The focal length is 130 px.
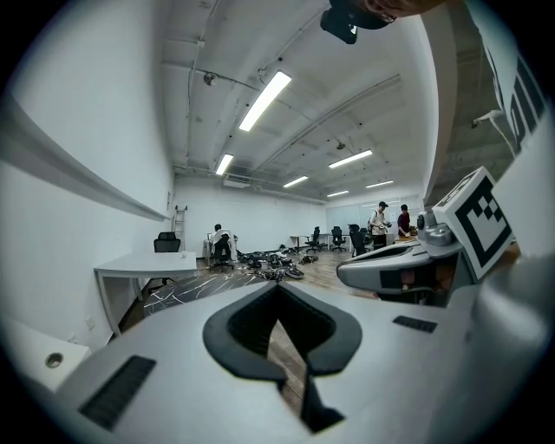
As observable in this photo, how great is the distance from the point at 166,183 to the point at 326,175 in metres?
6.31

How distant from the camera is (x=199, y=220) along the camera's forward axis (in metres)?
4.31

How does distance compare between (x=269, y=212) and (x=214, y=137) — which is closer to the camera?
(x=214, y=137)

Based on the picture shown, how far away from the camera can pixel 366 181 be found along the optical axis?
233.45 inches

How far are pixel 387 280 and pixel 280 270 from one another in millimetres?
3149

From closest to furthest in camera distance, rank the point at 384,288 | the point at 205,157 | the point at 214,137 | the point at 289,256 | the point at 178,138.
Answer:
1. the point at 384,288
2. the point at 178,138
3. the point at 214,137
4. the point at 205,157
5. the point at 289,256

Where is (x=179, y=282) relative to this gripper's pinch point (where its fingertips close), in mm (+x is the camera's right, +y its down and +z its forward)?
(-715, 420, 677)

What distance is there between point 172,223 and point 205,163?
2.32 m

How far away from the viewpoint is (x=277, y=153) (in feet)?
12.13

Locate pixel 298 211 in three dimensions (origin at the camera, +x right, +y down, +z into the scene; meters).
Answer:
(1.257, -0.401, 6.970)

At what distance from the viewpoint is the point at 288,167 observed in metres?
5.15

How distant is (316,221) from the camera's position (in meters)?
6.73

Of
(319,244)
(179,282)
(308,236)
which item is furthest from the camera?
(308,236)

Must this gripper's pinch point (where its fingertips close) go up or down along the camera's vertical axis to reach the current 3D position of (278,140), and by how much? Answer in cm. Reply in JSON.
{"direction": "up", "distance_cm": 216.6}

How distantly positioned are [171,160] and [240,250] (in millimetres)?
3892

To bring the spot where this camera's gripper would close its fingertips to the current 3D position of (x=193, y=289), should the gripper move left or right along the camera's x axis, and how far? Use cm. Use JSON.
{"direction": "left", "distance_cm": 54.4}

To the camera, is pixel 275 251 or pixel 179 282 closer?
pixel 179 282

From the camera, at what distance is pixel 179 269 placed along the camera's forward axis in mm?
986

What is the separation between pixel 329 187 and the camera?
6900 millimetres

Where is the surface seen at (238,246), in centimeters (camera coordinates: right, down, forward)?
(-144.2, 111.5, 500.6)

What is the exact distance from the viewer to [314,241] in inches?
216.30

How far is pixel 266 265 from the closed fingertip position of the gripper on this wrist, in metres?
3.86

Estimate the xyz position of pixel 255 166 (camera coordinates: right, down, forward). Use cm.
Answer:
(-73.9, -191.1, 461.7)

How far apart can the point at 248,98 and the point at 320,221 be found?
6.19 metres

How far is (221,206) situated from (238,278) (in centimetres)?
433.2

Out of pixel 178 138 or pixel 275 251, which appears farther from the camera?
pixel 275 251

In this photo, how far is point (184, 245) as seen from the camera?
3895mm
